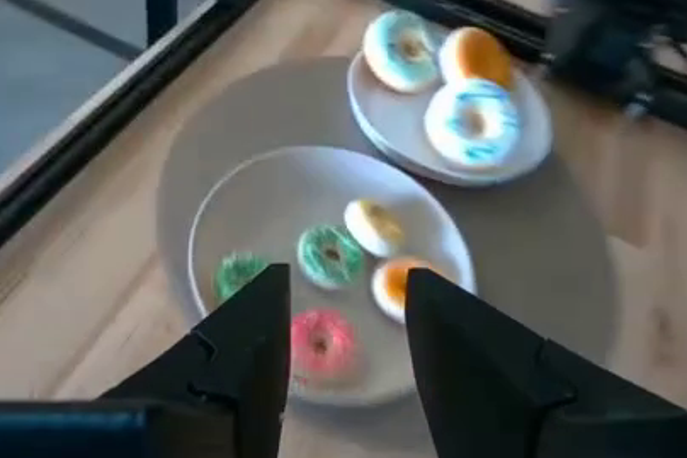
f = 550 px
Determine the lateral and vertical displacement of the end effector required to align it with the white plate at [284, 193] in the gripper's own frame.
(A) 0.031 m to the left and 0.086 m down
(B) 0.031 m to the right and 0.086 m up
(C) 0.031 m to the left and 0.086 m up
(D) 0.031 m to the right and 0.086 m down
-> A
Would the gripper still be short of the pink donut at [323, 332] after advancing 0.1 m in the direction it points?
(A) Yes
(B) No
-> A
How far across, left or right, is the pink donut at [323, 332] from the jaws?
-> 0.002 m to the left
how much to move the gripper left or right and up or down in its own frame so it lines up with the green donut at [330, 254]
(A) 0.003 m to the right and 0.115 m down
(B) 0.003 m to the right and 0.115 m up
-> A
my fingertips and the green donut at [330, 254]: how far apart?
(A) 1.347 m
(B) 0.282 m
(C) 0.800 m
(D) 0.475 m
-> B
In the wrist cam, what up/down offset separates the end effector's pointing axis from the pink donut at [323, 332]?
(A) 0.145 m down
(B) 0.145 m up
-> A
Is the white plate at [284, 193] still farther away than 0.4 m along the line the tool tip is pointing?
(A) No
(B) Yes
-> A
